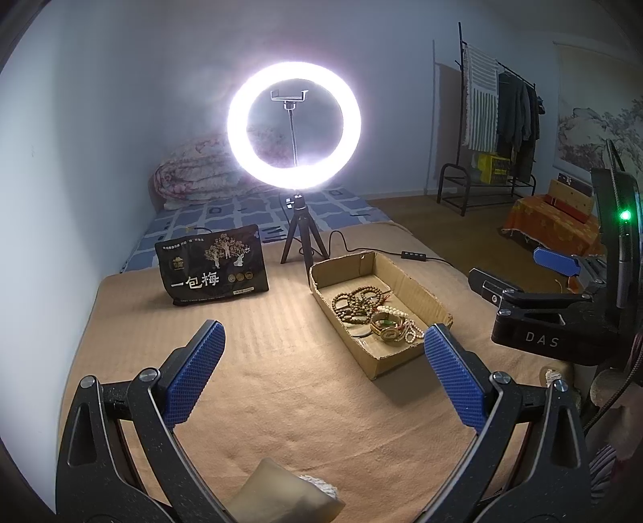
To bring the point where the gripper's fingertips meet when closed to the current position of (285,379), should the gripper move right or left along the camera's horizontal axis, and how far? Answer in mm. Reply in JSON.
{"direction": "left", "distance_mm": 58}

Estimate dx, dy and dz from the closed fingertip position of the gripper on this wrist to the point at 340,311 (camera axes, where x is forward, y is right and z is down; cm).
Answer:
(33.8, 3.4, 7.7)

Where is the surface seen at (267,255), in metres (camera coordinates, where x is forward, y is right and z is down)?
(0.675, -0.152, 0.003)

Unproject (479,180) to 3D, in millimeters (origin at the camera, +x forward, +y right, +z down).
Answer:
(1851, 1419, -669)

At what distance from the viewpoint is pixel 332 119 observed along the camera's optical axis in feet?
1.429

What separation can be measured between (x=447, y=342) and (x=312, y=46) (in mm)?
1897

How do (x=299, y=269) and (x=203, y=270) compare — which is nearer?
(x=203, y=270)

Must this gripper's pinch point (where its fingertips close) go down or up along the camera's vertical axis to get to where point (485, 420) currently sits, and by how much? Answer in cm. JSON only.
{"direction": "down", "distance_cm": 2.0}

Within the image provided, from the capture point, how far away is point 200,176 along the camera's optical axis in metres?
1.074

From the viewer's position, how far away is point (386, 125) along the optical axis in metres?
1.779

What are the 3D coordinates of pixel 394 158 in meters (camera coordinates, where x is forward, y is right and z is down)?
(1.952, 0.620, -0.818)

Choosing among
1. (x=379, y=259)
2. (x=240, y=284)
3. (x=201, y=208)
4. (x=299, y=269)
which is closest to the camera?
(x=240, y=284)

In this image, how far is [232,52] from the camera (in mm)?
1081

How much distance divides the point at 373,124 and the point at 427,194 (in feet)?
3.010

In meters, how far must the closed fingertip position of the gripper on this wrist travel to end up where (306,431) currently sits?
0.251

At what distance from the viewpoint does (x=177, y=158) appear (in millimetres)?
975

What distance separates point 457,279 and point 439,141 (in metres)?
1.988

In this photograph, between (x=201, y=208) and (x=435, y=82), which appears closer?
(x=201, y=208)

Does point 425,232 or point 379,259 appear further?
point 425,232

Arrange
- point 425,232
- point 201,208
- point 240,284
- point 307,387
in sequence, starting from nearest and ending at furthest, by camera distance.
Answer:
1. point 307,387
2. point 240,284
3. point 201,208
4. point 425,232

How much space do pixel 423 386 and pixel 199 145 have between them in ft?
4.164

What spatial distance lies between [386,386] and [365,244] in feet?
1.462

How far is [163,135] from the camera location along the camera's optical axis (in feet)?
3.840

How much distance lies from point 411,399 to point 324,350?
169 mm

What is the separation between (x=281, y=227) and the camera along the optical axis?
2.799ft

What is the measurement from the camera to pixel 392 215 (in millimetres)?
1802

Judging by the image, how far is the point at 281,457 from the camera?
0.781 ft
